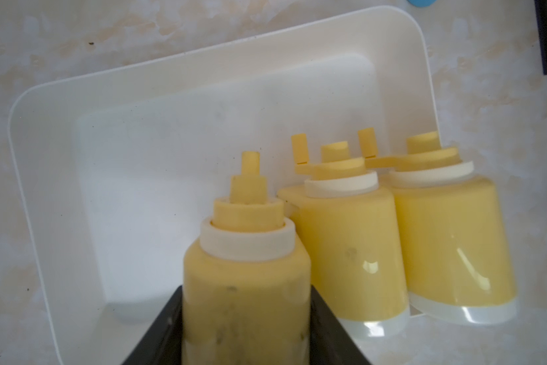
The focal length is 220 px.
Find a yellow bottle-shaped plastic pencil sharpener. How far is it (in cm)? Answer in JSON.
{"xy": [244, 270], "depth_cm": 6.8}
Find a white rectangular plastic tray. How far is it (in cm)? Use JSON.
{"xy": [46, 158], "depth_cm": 16.0}
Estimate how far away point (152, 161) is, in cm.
18.1
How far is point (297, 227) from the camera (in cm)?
11.1
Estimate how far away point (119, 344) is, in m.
0.183
